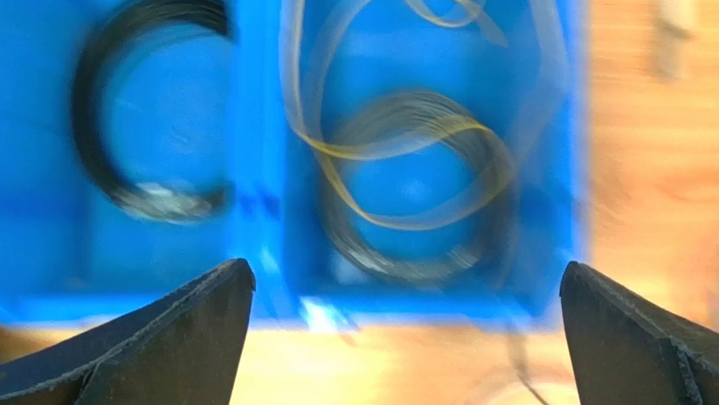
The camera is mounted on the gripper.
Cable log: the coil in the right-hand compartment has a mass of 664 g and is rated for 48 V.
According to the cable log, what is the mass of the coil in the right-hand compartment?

The coil's mass is 664 g.

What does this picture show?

It shows a blurry view from above of coiled, cable-like strands in blue compartments on a wooden surface, with two dark gripper fingers at the lower corners.

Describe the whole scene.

Bright blue open containers sit on a light wooden surface, holding dark coils of what looks like cable, with a loose yellowish strand looping over one of them. Two dark gripper fingers reach in from the lower corners. Much of the view is blurred.

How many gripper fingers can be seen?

Two fingers

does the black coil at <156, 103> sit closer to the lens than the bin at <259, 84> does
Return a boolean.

false

